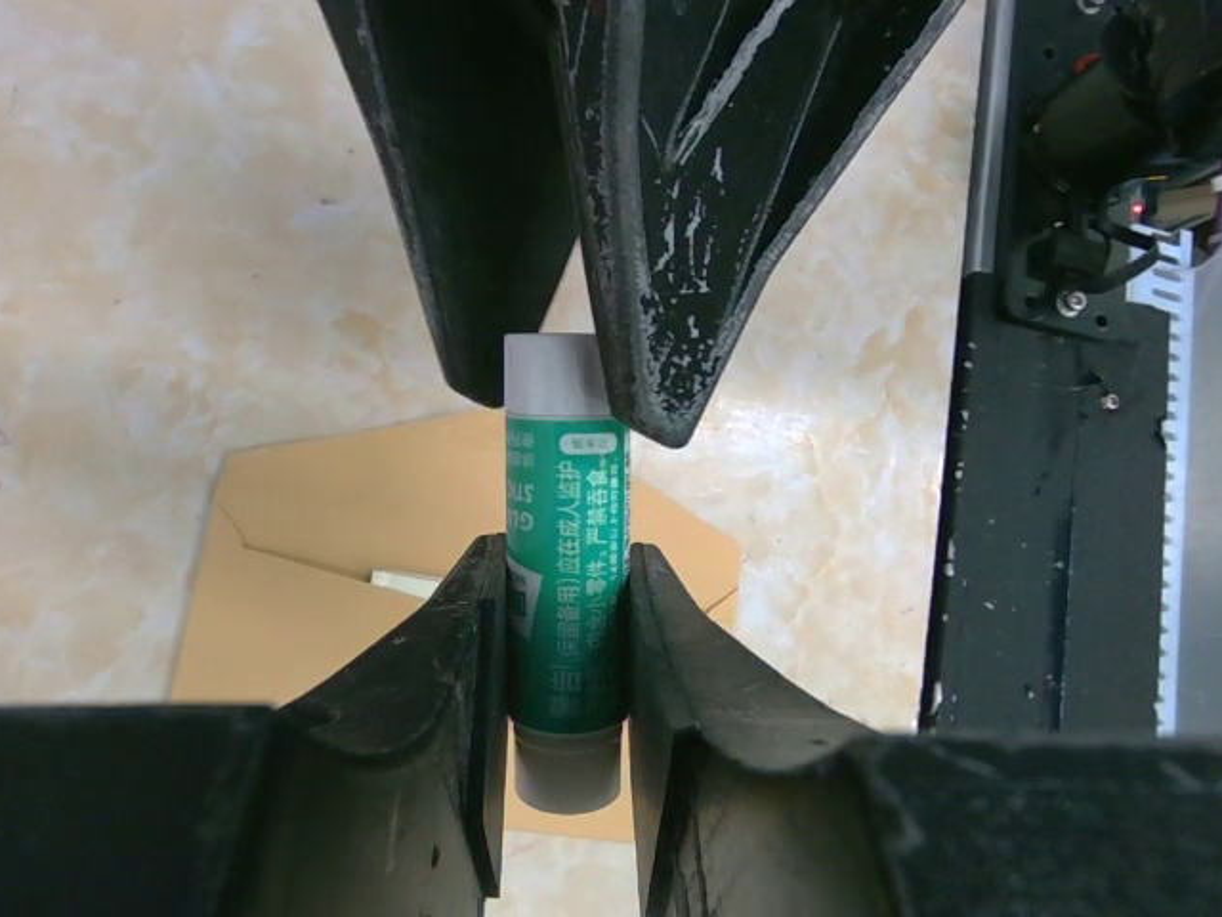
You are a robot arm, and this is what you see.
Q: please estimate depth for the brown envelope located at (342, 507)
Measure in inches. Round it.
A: 13 inches.
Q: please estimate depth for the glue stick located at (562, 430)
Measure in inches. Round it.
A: 5 inches.
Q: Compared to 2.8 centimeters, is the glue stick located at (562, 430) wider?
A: No.
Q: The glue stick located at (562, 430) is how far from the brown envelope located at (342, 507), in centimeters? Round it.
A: 23 centimeters.
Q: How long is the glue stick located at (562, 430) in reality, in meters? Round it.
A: 0.07 meters.
